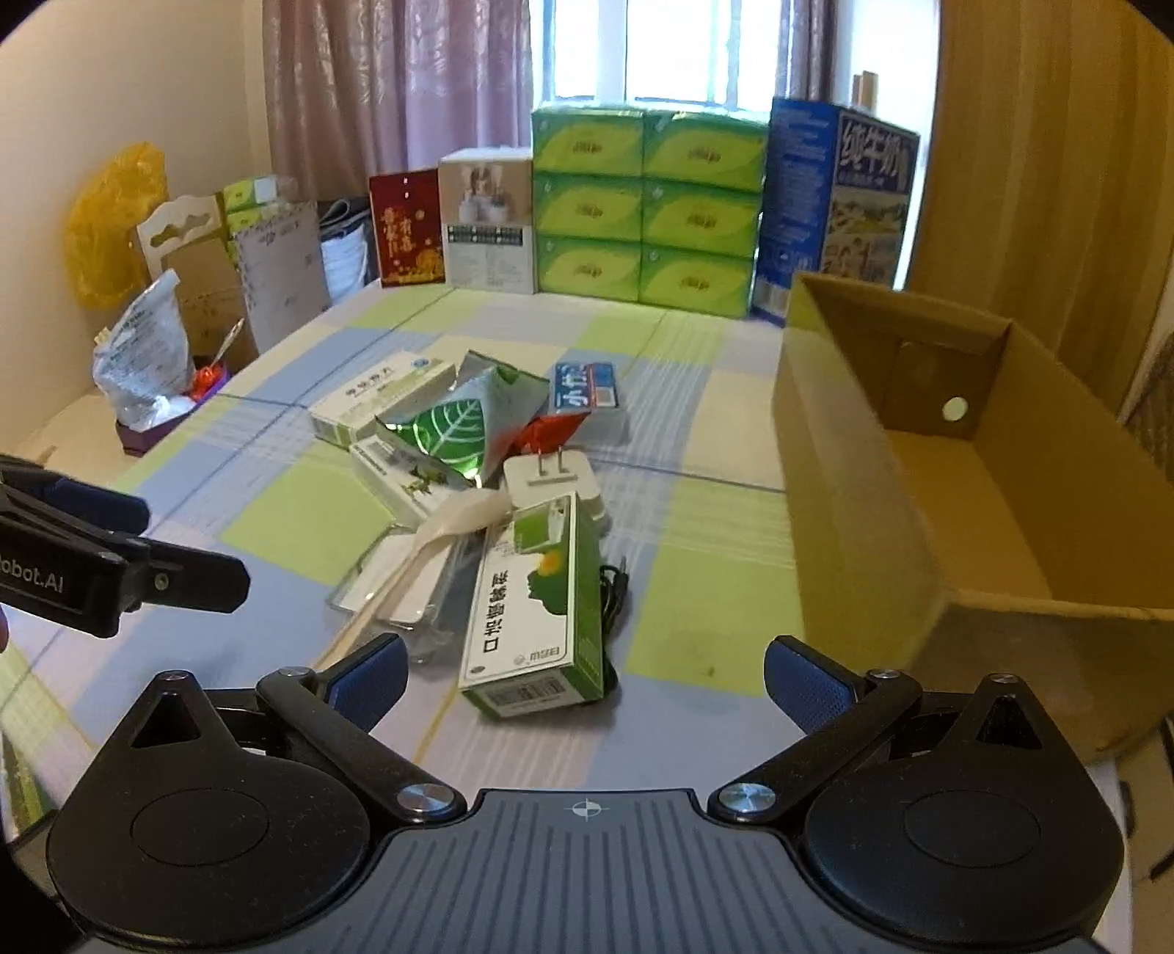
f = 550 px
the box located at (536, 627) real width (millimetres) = 60
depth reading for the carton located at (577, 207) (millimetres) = 577
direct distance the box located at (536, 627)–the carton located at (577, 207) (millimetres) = 530
